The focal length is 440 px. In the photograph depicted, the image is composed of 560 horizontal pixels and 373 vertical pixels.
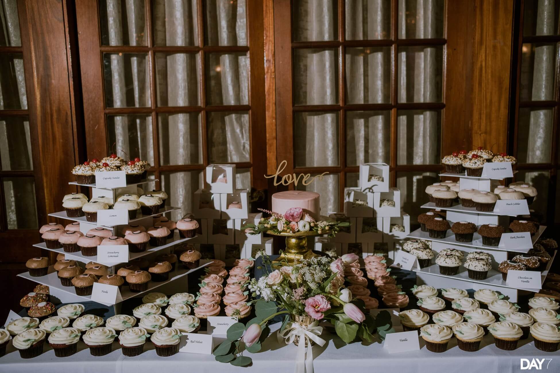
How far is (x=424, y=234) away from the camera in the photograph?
8.60 ft

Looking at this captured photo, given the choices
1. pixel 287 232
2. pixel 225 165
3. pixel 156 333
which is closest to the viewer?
pixel 156 333

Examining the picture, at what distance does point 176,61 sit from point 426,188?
1891 millimetres

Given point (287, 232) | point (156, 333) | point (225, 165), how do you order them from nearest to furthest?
point (156, 333) < point (287, 232) < point (225, 165)

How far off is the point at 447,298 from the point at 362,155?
1.24 metres

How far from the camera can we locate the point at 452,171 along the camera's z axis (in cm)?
265

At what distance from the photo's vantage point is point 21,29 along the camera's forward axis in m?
2.91

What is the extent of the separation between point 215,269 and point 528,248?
173 cm

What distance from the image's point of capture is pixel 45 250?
3.08 m

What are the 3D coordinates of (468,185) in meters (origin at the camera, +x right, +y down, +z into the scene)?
(1.09, 0.00, 2.56)

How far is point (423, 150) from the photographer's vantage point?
3227mm

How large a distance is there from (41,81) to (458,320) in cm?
287

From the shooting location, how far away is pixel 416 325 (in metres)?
2.05

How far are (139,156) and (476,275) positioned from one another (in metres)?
2.30

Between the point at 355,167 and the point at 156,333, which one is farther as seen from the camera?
the point at 355,167

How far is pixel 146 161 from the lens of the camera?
3.17 meters

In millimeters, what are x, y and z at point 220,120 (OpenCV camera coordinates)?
(-432, -473, 3201)

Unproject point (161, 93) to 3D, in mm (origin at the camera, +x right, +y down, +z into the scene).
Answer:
(-836, -654, 3135)

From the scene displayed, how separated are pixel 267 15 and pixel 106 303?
6.93ft

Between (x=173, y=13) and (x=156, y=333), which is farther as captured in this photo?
(x=173, y=13)

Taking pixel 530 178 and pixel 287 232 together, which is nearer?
pixel 287 232

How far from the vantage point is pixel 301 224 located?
2.31 metres

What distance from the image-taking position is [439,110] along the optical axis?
10.5 feet
